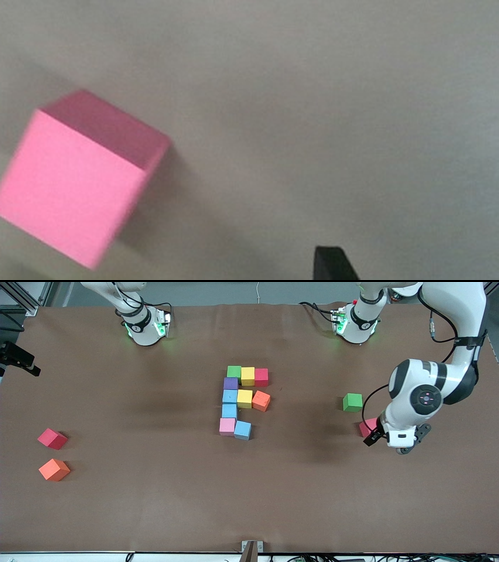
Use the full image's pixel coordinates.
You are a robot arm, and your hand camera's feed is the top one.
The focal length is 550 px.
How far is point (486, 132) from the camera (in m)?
0.284
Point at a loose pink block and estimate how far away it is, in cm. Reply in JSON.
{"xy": [81, 178], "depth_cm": 26.0}
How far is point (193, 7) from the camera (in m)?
0.298
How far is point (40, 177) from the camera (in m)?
0.263
